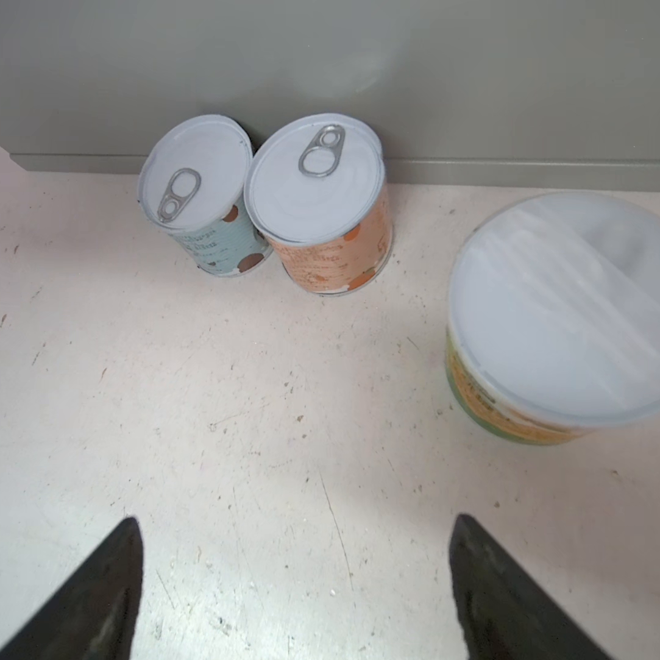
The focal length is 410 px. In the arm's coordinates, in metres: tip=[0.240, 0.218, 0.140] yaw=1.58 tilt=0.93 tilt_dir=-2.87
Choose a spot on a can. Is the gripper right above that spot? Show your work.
Can: at (314, 191)
Spot straight below the gripper: (368, 516)
Gap right in the picture ≈ -0.006 m
Gap up in the picture ≈ 0.143 m
Picture right, in the arm's axes = (cos(yaw), sin(yaw)) = (cos(1.58), sin(1.58)) = (-0.009, 1.000)
Picture up, in the arm's axes = (-sin(yaw), cos(yaw)) = (-1.000, -0.009)
Move = gap right · picture right + gap up · picture up = -0.006 · (-0.009, 1.000) + 0.143 · (-1.000, -0.009) = (-0.143, -0.007) m
New position = tip + move = (0.240, 0.218) + (-0.143, -0.007) = (0.097, 0.211) m
Length of the move = √((-0.143)² + (-0.007)²) = 0.143 m
Lined up (within 0.02 m)? 0.143 ≥ 0.02, so no
